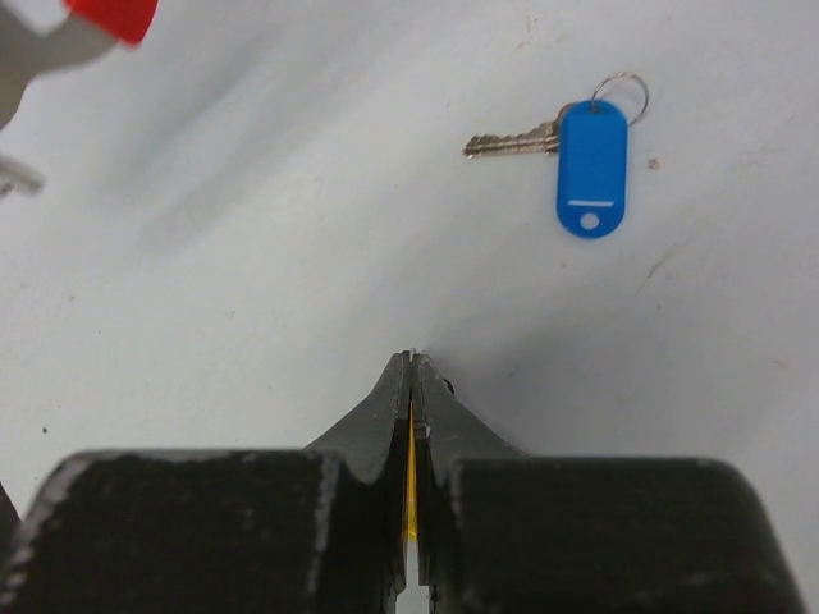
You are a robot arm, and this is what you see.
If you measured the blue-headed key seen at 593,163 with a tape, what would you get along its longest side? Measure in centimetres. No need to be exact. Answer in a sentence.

It's about 5 centimetres long.

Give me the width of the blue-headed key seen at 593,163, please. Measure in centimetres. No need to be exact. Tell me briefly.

2 centimetres wide.

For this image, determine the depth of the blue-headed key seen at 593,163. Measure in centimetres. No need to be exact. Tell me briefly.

Looks like 17 centimetres.

